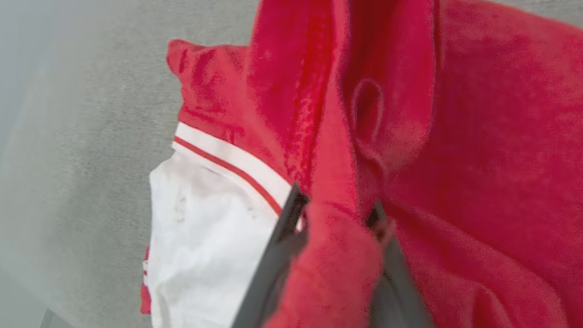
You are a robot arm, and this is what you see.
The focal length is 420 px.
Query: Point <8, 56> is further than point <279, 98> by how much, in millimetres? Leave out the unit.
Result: 734
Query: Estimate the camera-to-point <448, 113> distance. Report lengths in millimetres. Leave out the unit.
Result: 161
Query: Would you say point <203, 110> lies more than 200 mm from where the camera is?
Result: yep
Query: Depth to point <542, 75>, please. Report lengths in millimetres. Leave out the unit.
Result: 149
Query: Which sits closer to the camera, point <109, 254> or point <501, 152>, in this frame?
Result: point <501, 152>
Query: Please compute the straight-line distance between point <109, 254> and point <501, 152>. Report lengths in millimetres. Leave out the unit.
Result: 296
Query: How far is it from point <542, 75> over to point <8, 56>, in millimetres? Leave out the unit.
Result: 957
